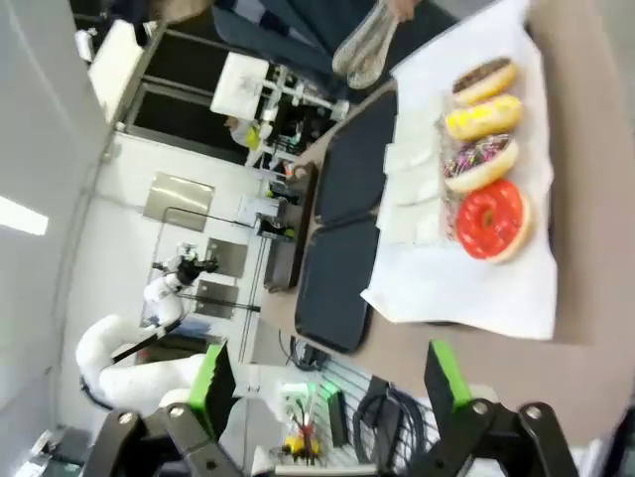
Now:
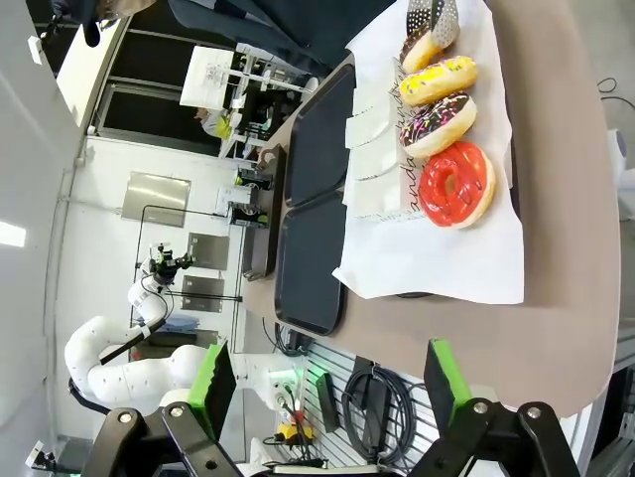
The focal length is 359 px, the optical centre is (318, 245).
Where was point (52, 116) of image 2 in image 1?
[82, 109]
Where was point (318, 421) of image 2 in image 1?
[327, 437]
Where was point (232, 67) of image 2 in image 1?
[266, 78]
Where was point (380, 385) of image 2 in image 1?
[394, 406]
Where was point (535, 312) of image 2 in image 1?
[562, 349]
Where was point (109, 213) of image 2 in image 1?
[131, 210]
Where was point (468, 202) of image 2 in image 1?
[504, 238]
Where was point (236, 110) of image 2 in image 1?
[267, 122]
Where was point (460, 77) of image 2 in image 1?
[506, 117]
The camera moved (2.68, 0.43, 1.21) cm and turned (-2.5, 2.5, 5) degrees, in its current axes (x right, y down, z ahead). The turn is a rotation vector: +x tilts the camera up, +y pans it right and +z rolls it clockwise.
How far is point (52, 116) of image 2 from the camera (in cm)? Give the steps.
Same point in image 1: (82, 109)
Lens distortion: too large to triangulate
Depth by eye ≈ 240.4 cm
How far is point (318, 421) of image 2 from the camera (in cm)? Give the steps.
Same point in image 1: (327, 437)
Lens distortion: too large to triangulate
Depth by eye ≈ 90.8 cm
